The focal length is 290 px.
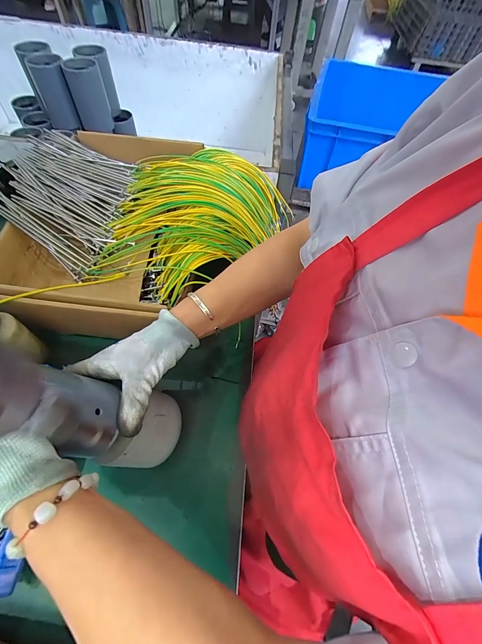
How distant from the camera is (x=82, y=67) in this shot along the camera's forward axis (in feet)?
2.153

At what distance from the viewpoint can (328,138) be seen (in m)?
0.604

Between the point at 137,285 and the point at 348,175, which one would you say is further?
the point at 137,285

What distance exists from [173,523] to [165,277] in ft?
0.996

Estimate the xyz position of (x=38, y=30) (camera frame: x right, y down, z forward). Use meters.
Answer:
(-0.658, -0.946, 0.957)

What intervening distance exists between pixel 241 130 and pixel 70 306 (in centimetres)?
98.3

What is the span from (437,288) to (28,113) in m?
1.056

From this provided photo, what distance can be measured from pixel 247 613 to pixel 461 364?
0.681 ft

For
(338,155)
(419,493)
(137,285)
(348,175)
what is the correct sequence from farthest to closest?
(338,155) > (137,285) > (348,175) > (419,493)

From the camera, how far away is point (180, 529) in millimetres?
328

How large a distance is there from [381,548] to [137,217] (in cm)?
50.3

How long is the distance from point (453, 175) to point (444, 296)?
70mm

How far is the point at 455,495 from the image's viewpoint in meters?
0.123

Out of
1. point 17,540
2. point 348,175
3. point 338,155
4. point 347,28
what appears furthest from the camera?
point 347,28

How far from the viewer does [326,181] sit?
31.6 centimetres

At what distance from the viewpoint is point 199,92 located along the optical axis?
3.257 ft

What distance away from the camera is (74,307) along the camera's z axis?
36.9 centimetres

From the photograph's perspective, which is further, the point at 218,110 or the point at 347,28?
the point at 347,28

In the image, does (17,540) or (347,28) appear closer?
(17,540)

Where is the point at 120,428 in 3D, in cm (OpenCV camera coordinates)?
(-11.7, 10.3, 28.5)

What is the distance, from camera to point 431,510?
12.8 cm

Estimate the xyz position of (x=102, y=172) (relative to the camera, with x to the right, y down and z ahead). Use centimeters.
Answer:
(-24.7, -26.6, 52.4)

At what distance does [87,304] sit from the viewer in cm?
37.1
